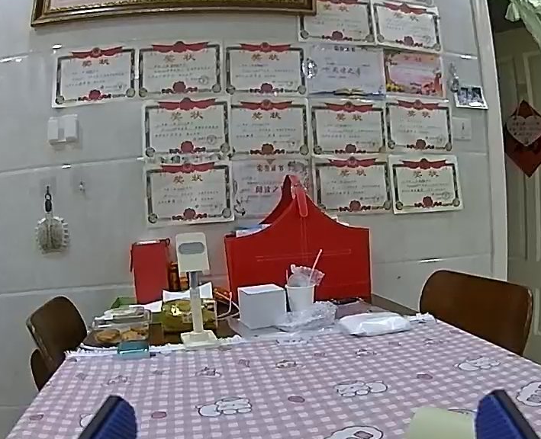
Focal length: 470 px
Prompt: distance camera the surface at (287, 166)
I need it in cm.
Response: 153.4

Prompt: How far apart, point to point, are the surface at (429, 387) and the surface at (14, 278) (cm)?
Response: 131.0

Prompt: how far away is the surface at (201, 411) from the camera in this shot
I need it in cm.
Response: 62.4

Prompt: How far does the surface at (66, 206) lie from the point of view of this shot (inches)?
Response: 55.4

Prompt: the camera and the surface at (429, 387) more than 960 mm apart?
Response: Nope

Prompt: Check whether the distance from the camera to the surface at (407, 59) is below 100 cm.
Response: Nope

